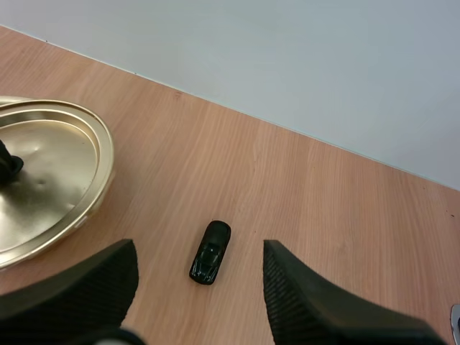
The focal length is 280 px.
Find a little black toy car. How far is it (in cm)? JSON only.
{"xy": [211, 252], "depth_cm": 28.8}
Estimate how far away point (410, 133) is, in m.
0.387
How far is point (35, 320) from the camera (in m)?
0.064
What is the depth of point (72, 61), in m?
0.409
